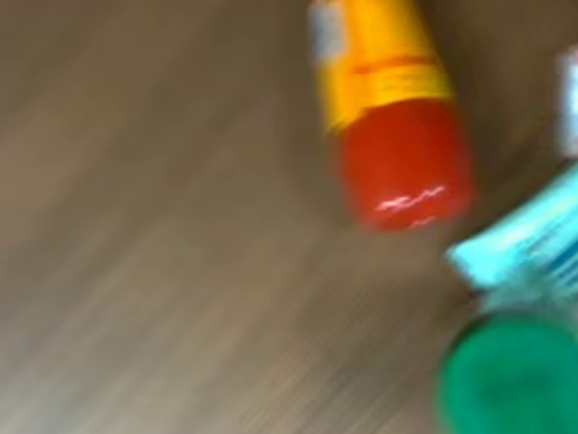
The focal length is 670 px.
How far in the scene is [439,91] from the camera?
341 millimetres

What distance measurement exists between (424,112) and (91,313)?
0.772ft

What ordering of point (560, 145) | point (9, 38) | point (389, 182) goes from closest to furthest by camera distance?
point (389, 182), point (560, 145), point (9, 38)

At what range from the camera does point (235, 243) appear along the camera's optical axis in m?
0.399

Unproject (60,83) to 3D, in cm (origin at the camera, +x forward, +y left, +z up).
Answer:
(43.8, 15.2, 8.9)

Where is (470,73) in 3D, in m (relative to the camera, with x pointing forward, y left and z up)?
(0.384, -0.103, 0.082)

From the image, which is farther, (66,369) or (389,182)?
(66,369)

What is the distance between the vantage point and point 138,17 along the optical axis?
0.433 metres

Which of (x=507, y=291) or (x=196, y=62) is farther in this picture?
(x=196, y=62)

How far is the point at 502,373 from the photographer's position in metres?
0.279

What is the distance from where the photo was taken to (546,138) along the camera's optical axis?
0.371m

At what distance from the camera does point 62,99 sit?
43.6 cm

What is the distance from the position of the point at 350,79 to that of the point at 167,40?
14.1 centimetres

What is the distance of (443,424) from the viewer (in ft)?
1.187

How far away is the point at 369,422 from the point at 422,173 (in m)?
0.143

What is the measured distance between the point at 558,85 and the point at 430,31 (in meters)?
0.077

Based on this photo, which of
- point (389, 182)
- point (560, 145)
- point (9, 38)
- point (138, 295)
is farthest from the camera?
point (9, 38)

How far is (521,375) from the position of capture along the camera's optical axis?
277 millimetres

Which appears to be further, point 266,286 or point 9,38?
point 9,38

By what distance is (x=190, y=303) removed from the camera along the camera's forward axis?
15.77 inches

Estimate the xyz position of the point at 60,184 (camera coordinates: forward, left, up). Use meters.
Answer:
(0.429, 0.149, 0.021)

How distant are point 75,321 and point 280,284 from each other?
13.4 cm

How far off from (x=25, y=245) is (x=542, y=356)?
316 mm
